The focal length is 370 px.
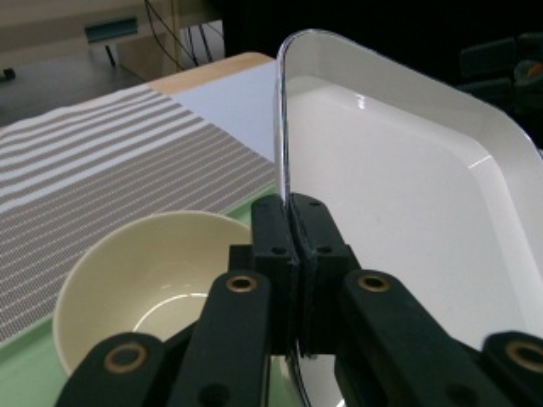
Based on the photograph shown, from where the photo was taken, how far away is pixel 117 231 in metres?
0.214

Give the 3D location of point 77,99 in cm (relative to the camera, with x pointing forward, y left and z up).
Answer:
(165.6, 91.0, 48.9)

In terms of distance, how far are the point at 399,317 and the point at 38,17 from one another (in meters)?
1.533

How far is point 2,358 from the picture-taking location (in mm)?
213

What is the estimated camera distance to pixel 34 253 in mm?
279

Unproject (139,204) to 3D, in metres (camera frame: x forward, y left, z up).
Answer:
(0.332, 0.122, -0.001)

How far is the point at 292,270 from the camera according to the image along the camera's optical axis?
0.258ft

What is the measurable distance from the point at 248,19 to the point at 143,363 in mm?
1550

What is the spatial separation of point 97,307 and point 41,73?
6.826ft

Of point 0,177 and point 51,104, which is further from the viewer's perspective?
point 51,104

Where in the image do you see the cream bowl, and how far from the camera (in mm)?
[143, 280], 240 mm

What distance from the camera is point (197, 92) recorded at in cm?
50.8

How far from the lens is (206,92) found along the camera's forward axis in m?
0.510

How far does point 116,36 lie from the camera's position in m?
1.402

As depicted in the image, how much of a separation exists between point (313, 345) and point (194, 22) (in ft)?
5.851

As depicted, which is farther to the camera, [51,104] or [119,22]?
[51,104]

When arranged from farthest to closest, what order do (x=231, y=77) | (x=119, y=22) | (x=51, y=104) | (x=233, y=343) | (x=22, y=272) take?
(x=51, y=104), (x=119, y=22), (x=231, y=77), (x=22, y=272), (x=233, y=343)

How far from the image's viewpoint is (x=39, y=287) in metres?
0.257
